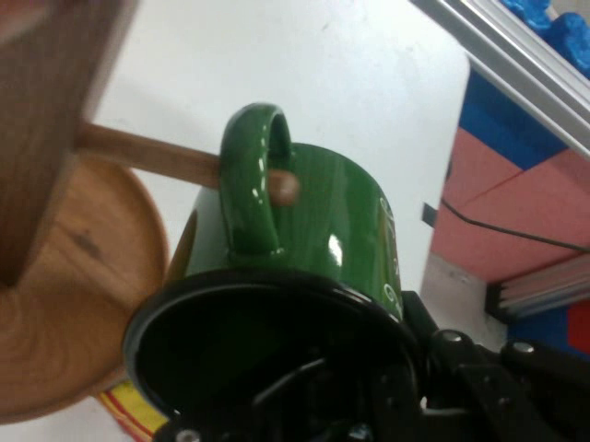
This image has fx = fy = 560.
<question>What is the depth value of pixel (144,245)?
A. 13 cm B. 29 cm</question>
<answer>B</answer>
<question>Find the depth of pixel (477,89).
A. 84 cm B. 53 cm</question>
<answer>A</answer>
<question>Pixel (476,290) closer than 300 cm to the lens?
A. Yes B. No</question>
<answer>A</answer>
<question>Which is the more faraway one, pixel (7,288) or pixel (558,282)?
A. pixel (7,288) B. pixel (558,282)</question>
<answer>B</answer>
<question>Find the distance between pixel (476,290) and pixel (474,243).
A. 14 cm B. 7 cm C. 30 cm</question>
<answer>A</answer>
